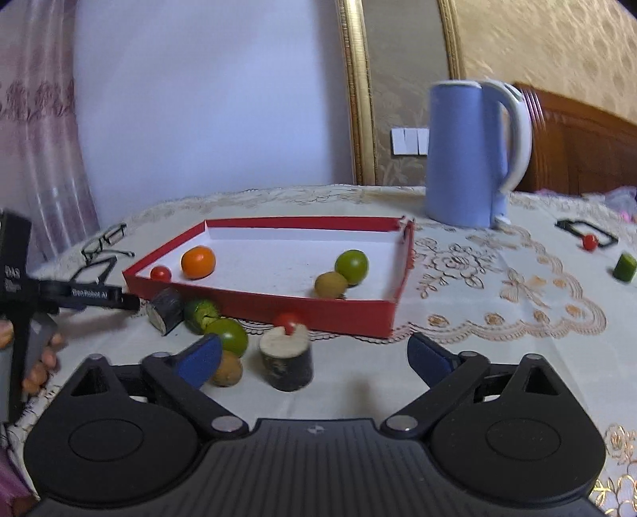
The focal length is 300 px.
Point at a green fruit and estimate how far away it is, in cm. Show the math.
Pixel: (352, 264)
Opposite edges: (342, 253), (365, 278)
Apparent size = sqrt((365 - 342)^2 + (278 - 253)^2) = 34 px
Physical size: about 3.3 cm
Depth = focal length * physical size / apparent size = 300 * 3.3 / 34 = 29.1 cm
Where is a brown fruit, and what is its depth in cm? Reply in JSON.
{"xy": [229, 374], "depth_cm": 18.6}
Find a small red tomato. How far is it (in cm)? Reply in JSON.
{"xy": [288, 323], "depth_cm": 21.1}
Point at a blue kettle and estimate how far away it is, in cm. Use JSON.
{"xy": [469, 180], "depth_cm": 39.0}
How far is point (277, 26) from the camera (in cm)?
81.9
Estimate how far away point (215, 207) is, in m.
0.667
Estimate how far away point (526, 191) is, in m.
0.861
